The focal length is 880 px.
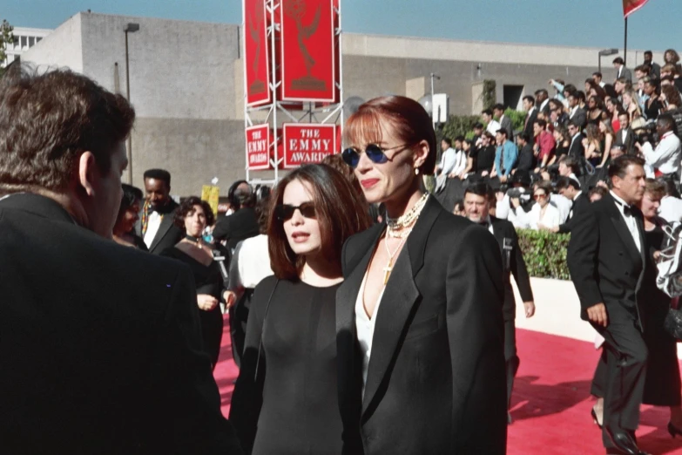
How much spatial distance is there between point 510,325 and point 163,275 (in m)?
6.15

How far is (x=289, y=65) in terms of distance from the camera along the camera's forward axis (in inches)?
887

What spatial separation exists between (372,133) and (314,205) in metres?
0.56

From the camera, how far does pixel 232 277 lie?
5586mm

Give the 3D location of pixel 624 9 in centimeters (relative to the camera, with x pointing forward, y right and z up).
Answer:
(2072, 671, 516)

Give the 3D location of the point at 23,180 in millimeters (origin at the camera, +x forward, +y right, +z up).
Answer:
(1598, -578, 85)

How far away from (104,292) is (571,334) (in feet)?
36.7

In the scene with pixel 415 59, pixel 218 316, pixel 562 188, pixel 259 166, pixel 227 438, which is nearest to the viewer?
pixel 227 438

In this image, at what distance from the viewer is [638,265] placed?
648 cm

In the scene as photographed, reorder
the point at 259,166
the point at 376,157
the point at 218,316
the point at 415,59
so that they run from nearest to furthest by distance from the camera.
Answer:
the point at 376,157 < the point at 218,316 < the point at 259,166 < the point at 415,59

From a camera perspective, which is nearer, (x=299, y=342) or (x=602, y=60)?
(x=299, y=342)

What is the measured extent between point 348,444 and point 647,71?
18178 mm

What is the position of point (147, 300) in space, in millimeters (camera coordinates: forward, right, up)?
(1436, -317, -119)

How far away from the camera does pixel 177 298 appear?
146cm

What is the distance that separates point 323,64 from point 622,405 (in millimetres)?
17910

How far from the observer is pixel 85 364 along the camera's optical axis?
1405mm

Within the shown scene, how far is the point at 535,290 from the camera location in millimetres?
12859

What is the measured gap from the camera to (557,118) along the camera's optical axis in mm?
21328

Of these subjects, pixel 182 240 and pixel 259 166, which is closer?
pixel 182 240

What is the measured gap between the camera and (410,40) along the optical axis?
44.2 metres

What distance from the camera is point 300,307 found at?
3.61 m

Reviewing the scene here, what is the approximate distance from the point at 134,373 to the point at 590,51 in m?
50.5
